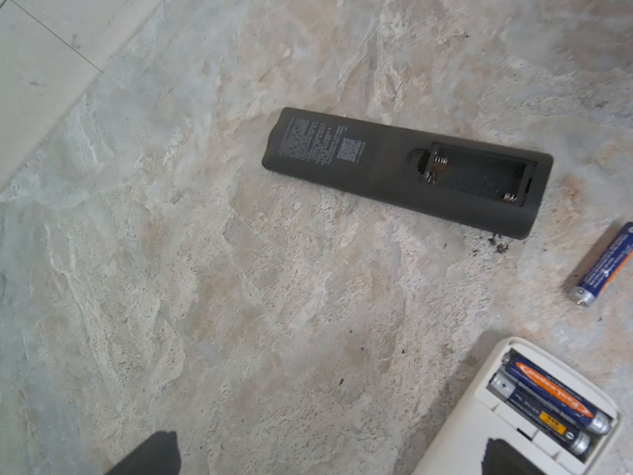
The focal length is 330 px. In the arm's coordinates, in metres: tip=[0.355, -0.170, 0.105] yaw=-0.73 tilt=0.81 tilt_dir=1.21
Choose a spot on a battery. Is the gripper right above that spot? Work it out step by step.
Battery: at (631, 234)
Where the gripper would land: (391, 405)
Gap right in the image: about 0.119 m
Gap up in the image: about 0.074 m
Image right, in the arm's axes = (cos(yaw), sin(yaw)) = (cos(-0.73), sin(-0.73)) = (0.745, -0.667)
Image up, in the arm's axes = (-sin(yaw), cos(yaw)) = (0.667, 0.745)
Move = gap right * image right + gap up * image up = 0.119 * (0.745, -0.667) + 0.074 * (0.667, 0.745) = (0.138, -0.024) m
New position = tip + move = (0.355, -0.170) + (0.138, -0.024) = (0.493, -0.194) m
Distance to move = sqrt(0.138^2 + (-0.024)^2) = 0.140 m
Lined up (within 0.02 m)? 0.140 >= 0.02, so no
